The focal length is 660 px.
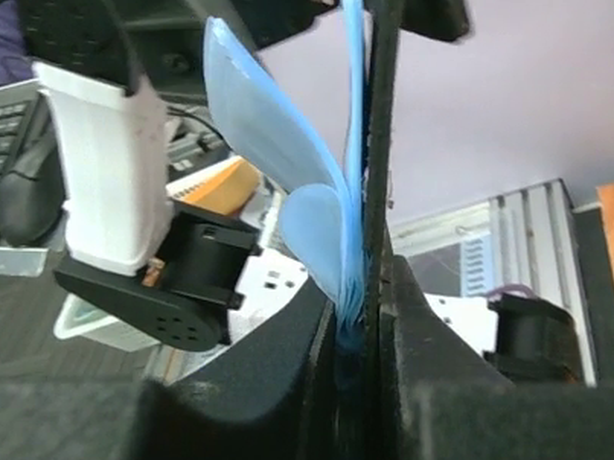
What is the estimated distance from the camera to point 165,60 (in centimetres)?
19.7

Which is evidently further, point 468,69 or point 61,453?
point 468,69

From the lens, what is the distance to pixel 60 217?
53.9cm

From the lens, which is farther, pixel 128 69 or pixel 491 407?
pixel 128 69

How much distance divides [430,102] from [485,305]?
299 millimetres

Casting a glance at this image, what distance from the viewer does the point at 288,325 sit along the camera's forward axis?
0.102m

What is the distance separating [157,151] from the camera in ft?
1.349

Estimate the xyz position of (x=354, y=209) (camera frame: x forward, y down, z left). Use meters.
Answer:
(0.112, -0.004, -0.008)

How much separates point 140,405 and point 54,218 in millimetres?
536

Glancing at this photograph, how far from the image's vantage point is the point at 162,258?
494 millimetres

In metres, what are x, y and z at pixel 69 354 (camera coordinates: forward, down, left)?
(2.672, 0.467, 0.890)

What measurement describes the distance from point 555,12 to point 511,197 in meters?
0.245

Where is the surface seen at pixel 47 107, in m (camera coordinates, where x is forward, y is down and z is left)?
(0.613, -0.111, 0.228)

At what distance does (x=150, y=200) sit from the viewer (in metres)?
0.437

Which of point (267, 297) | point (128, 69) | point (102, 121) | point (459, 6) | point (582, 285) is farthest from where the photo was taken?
point (582, 285)

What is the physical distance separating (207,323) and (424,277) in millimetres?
356

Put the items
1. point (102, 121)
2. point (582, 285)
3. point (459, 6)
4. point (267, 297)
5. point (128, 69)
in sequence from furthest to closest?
point (582, 285)
point (267, 297)
point (102, 121)
point (128, 69)
point (459, 6)

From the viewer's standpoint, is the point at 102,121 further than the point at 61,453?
Yes

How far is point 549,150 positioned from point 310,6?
22.88 inches

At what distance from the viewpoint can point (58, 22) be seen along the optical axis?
0.317 metres

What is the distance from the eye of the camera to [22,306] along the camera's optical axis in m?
3.166

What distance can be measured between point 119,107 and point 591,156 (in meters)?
0.558

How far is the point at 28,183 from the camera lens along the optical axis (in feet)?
1.760
